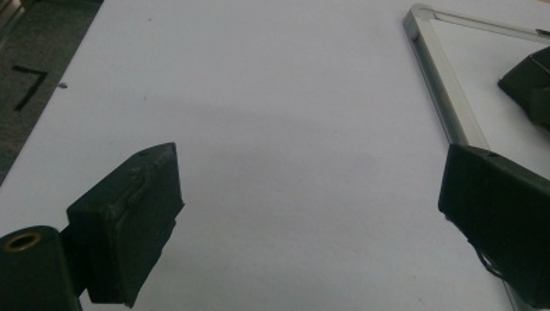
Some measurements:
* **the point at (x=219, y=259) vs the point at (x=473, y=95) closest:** the point at (x=219, y=259)
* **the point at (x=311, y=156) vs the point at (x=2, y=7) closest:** the point at (x=311, y=156)
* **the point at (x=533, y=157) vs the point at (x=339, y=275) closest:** the point at (x=339, y=275)
